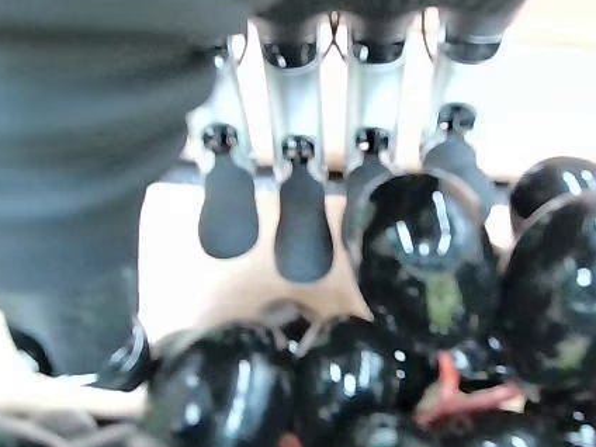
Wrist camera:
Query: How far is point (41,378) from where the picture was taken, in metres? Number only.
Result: 0.101
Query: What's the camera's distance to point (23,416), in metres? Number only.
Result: 0.091
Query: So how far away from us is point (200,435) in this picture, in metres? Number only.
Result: 0.082
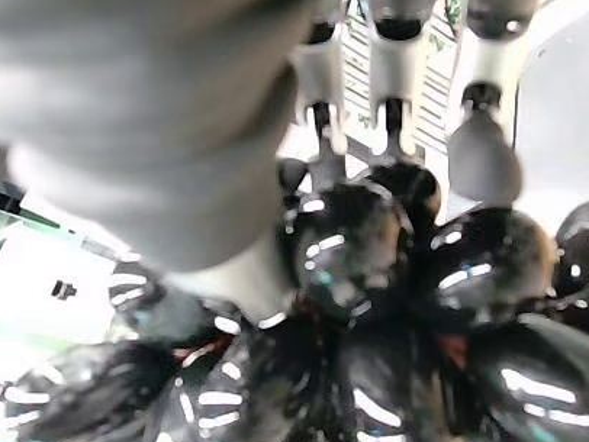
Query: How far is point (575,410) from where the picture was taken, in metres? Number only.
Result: 0.078
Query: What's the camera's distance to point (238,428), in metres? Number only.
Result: 0.087
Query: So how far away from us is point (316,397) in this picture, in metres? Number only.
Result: 0.092
